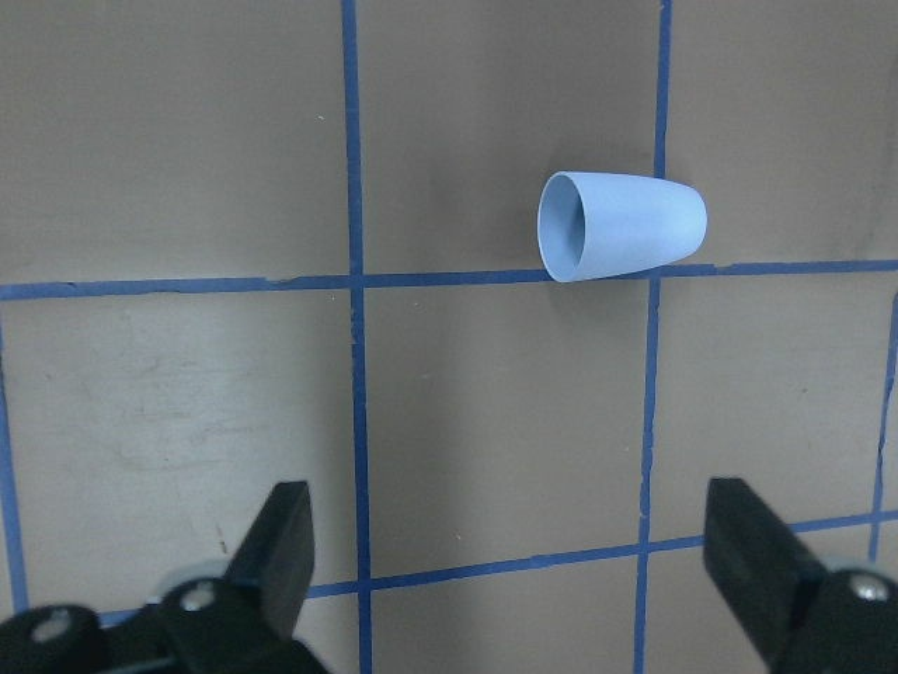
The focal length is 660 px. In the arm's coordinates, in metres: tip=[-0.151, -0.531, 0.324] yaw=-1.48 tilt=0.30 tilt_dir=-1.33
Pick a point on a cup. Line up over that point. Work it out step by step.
Cup: at (604, 223)
Where the gripper would land: (352, 317)
Offset right in the picture ~ 0.158 m
Offset up in the picture ~ 0.065 m
Picture right, in the arm's axes = (cos(yaw), sin(yaw)) = (cos(-1.48), sin(-1.48)) = (0.091, -0.996)
Picture up, in the arm's axes = (-sin(yaw), cos(yaw)) = (0.996, 0.091)
Move = offset right * picture right + offset up * picture up = 0.158 * (0.091, -0.996) + 0.065 * (0.996, 0.091) = (0.079, -0.151) m
Goal = tip + move = (-0.151, -0.531) + (0.079, -0.151) = (-0.072, -0.682) m
Distance to move = sqrt(0.079**2 + (-0.151)**2) = 0.170 m
Lined up before moving (within 0.02 m)? 0.170 >= 0.02, so no
